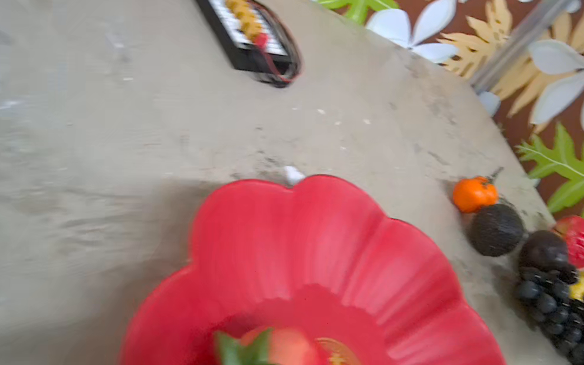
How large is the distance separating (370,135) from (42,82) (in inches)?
12.06

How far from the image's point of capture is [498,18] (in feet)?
2.492

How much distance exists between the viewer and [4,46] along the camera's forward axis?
29.6 centimetres

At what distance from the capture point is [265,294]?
26.7 cm

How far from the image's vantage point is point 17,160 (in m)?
0.253

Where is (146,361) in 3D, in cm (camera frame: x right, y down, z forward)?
(-5.8, 6.9, 17.1)

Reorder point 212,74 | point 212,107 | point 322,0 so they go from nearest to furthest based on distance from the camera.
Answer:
point 212,107
point 212,74
point 322,0

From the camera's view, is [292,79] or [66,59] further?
[292,79]

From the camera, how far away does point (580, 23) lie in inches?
27.92

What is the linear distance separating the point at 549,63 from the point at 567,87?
67 mm

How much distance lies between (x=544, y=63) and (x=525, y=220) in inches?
15.00

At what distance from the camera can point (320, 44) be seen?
0.536 metres

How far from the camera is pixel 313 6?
602mm

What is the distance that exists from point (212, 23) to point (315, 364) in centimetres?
33.0

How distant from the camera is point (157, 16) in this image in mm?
394

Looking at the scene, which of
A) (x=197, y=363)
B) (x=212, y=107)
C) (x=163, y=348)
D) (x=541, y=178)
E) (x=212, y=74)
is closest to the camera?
(x=163, y=348)

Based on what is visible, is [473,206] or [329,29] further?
[329,29]

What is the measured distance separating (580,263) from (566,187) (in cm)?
23.8

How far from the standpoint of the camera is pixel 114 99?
312 mm

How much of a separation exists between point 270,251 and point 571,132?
72.0cm

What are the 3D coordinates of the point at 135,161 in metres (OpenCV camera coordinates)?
(-0.099, -0.011, 0.288)

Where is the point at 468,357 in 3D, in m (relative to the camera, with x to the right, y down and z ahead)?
(0.136, 0.126, 0.277)

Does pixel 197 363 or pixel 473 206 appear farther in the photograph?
pixel 473 206
